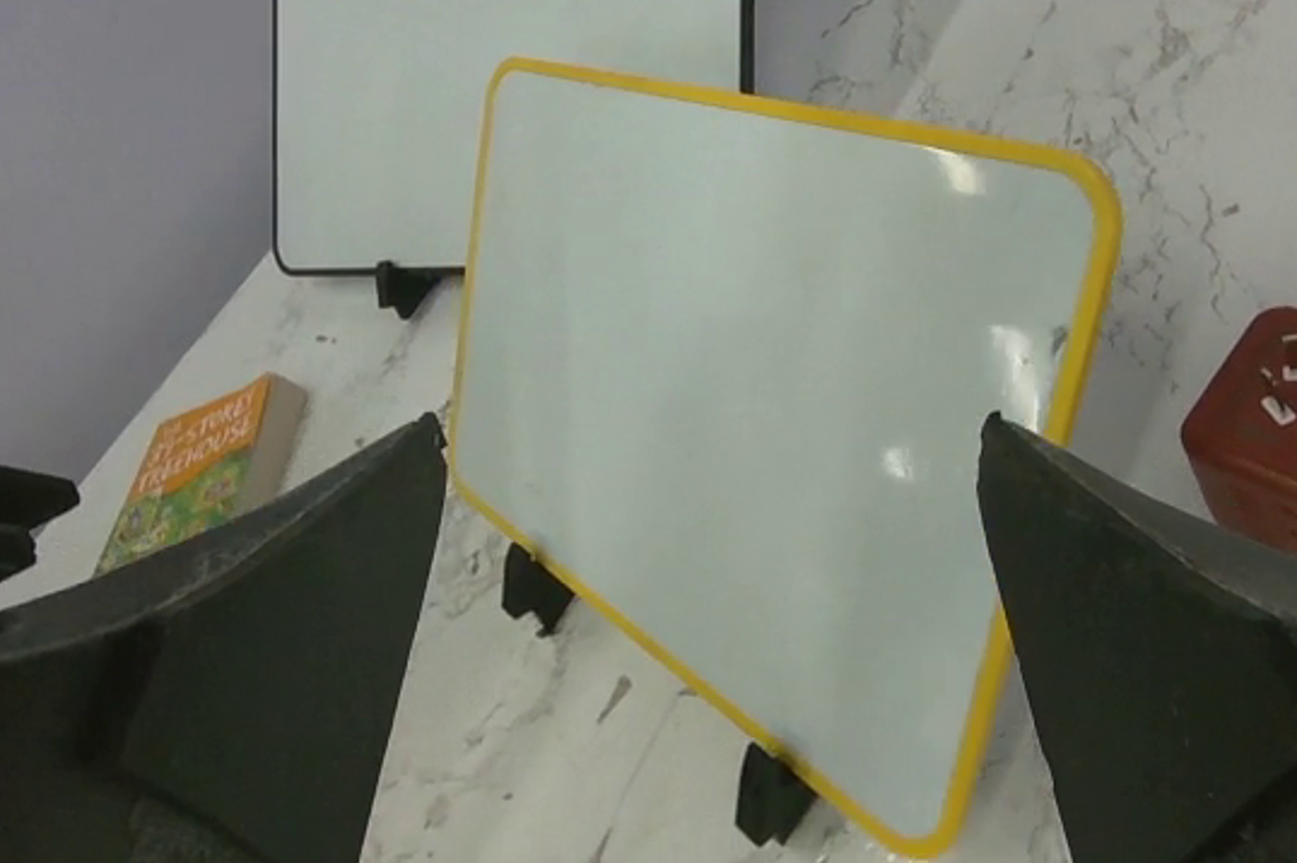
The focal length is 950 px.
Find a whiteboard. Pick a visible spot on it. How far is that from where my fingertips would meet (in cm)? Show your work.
Where the fingertips would meet: at (709, 447), depth ≈ 14.9 cm
Whiteboard: at (755, 314), depth ≈ 31.5 cm
Forward = object depth − fingertip depth = 31.5 − 14.9 = 16.6 cm
Right of the fingertips ≈ 1.3 cm
Down from the fingertips ≈ -2.1 cm
Straight-line distance = √(forward² + right² + down²) = √(16.6² + 1.3² + (-2.1)²) = 16.8 cm
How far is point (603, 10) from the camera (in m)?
0.50
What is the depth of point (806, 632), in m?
0.30
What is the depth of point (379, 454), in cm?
12.8
